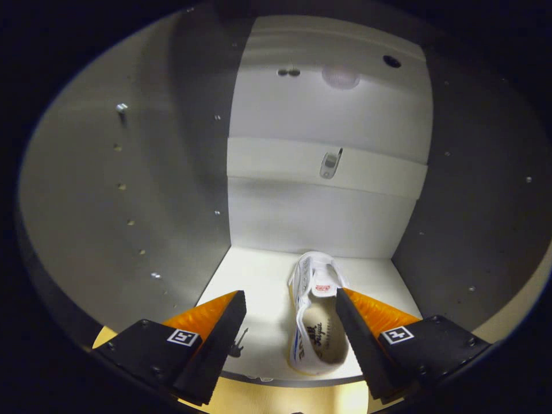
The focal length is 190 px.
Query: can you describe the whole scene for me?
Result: it's a wide-angle view into a cabinet-like space with grey side walls, a white back and a white bottom. a white shoe sits on the bottom, with the gripper's two orange and black fingers in front of it. there's a small drawing or label of a handheld device on a white strip at the back.
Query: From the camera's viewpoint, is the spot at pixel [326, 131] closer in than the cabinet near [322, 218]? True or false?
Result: true
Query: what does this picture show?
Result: a gripper with orange and black fingers is reaching toward a white shoe inside a cabinet-like box with grey sides and a white back.
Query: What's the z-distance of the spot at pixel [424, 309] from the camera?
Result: 17.9 cm
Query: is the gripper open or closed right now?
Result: it's open
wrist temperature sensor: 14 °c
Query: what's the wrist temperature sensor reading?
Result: 14 °c
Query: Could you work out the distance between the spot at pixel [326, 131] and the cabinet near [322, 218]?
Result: 16.8 cm
